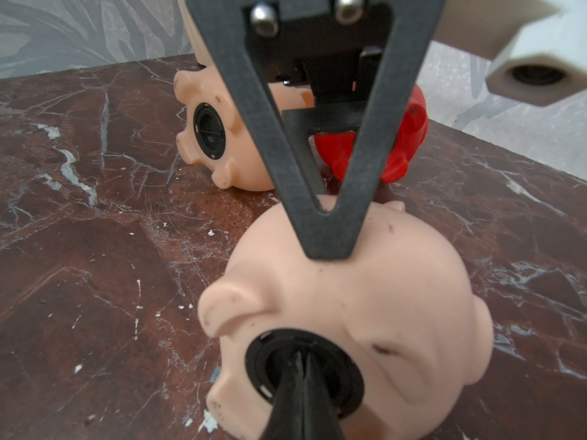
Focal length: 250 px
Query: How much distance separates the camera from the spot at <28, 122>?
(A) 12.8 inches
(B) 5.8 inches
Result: (A) 12.8 inches
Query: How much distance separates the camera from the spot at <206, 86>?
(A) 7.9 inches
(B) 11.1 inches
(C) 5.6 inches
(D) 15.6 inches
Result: (A) 7.9 inches
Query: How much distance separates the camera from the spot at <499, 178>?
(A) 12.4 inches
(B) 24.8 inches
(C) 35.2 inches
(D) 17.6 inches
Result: (A) 12.4 inches
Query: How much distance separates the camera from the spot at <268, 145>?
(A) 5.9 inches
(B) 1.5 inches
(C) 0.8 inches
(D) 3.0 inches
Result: (D) 3.0 inches
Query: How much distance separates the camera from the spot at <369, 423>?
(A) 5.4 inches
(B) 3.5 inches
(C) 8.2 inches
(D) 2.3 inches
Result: (B) 3.5 inches
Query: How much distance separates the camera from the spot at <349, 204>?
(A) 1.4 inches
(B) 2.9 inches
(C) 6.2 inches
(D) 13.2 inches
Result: (B) 2.9 inches
